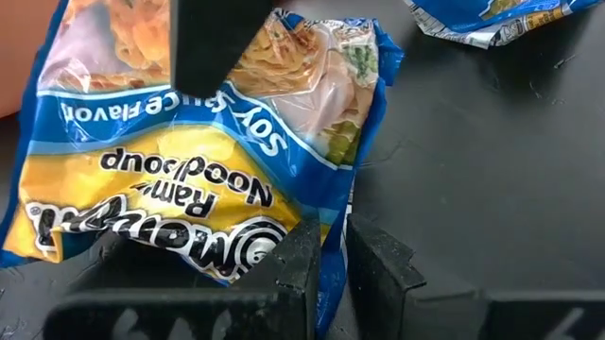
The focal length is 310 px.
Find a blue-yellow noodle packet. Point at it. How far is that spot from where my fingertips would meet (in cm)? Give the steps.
Where the fingertips would meet: at (333, 226), depth ≈ 11.0 cm
Blue-yellow noodle packet: at (196, 175), depth ≈ 9.6 cm
Ahead = object depth - fingertip depth = 9.6 - 11.0 = -1.4 cm
Right of the fingertips ≈ -4.4 cm
Down from the fingertips ≈ -1.8 cm
Straight-line distance = sqrt(ahead^2 + right^2 + down^2) = sqrt((-1.4)^2 + (-4.4)^2 + (-1.8)^2) = 5.0 cm
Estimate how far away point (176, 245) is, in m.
0.092
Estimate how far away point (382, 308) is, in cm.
7.1
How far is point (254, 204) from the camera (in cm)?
9.6
